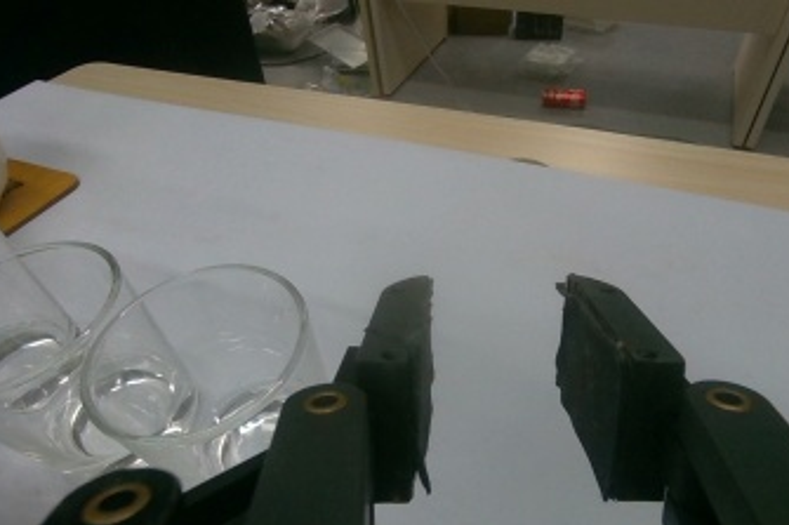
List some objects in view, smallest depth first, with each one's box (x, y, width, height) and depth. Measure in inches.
1. clear glass cup: [80, 264, 245, 226], 8.3 in
2. red can: [542, 87, 44, 21], 68.1 in
3. clear plastic bag: [521, 42, 61, 40], 74.6 in

